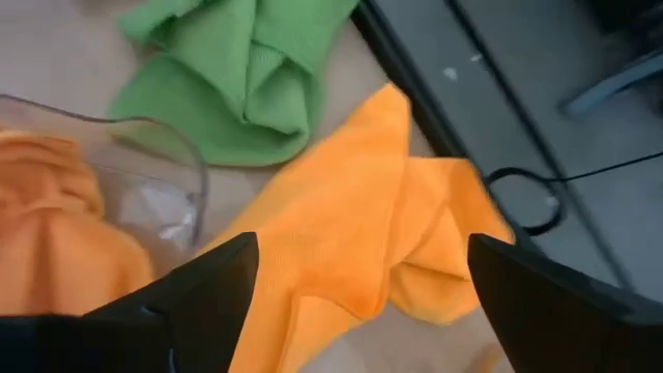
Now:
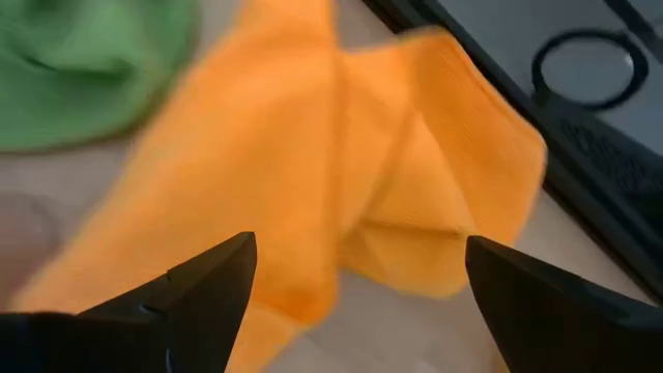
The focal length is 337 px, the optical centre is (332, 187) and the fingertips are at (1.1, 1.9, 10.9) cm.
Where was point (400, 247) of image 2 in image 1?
[423, 282]
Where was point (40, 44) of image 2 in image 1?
[255, 108]
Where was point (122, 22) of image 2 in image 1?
[299, 106]
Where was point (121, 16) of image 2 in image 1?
[299, 103]
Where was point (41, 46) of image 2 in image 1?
[255, 109]
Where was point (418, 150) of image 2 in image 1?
[445, 225]
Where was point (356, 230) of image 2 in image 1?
[397, 268]
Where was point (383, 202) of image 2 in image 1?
[418, 253]
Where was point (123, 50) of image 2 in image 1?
[298, 122]
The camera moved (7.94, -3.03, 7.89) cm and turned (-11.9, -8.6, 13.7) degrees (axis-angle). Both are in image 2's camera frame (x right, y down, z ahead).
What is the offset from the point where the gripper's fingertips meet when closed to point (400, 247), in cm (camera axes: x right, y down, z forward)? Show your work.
In image 1: (423, 282)
Lens distortion: small
Without the rotation = (423, 282) rotated by (11.9, 8.6, -13.7) degrees = (489, 183)
Disparity in x = 489 - 400 = 89 px
Pixels from centre = 489 - 332 = 157 px
Depth = (focal length * move right - pixels from centre * move ahead) / disparity = (337 * 7.94 - 157 * 7.89) / 89 = (2675.78 - 1238.73) / 89 = 1437.05 / 89 = 16.1 cm
Right of the camera = (x - centre x) * depth / focal length = (400 - 332) * 16.1 / 337 = 3.2 cm
Down from the camera = (y - centre y) * depth / focal length = (247 - 187) * 16.1 / 337 = 2.9 cm
Offset = (right, down, depth) - fingertips = (3.2, 2.9, 16.1) - (1.1, 1.9, 10.9) = (2.1, 1.0, 5.2) cm
Between the fingers? no
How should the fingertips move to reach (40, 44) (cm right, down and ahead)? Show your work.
In image 1: (255, 108)
Lens distortion: small
Without the rotation = (255, 108) rotated by (11.9, 8.6, -13.7) degrees = (278, 49)
Disparity in x = 278 - 40 = 238 px
Pixels from centre = 278 - 332 = -54 px
Depth = (focal length * move right - pixels from centre * move ahead) / disparity = (337 * 7.94 - (-54) * 7.89) / 238 = (2675.78 - (-426.06)) / 238 = 3101.84 / 238 = 13.0 cm
Right of the camera ≈ -11.4 cm
Down from the camera ≈ -5.7 cm
Offset = (right, down, depth) - fingertips = (-11.4, -5.7, 13.0) - (1.1, 1.9, 10.9) = (-12.5, -7.6, 2.1) cm
Between the fingers? no
